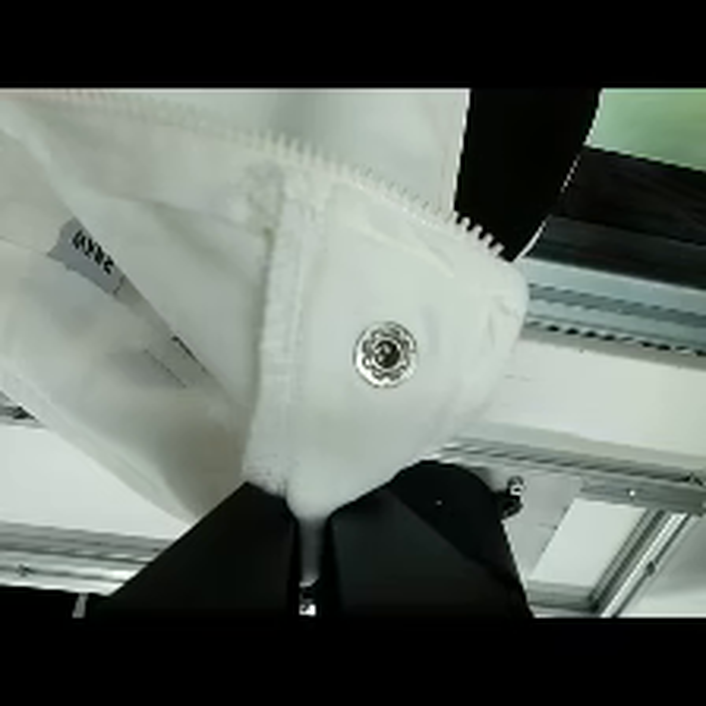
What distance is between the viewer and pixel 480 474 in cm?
44.4

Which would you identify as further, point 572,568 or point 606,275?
point 572,568

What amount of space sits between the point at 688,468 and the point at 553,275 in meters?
0.17

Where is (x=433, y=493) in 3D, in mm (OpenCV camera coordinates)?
(75, 60, 427)

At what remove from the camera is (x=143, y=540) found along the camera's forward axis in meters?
0.48

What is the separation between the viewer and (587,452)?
441 millimetres

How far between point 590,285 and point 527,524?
169mm

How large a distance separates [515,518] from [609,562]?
102 mm

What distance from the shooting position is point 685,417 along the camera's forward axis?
42.9 centimetres

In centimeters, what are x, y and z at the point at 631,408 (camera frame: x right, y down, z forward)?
(19.0, 0.9, 42.3)

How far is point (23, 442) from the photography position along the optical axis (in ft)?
1.41

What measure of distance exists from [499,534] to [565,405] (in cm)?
8.5

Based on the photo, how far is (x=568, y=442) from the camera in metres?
0.44

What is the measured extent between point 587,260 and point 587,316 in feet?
0.11

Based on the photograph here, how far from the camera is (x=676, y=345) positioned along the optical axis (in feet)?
1.32

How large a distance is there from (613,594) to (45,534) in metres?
0.40

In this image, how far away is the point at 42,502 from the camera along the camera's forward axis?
46.2 centimetres

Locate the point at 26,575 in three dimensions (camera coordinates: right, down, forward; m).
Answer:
(-0.192, 0.126, 0.496)

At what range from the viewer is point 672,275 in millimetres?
378
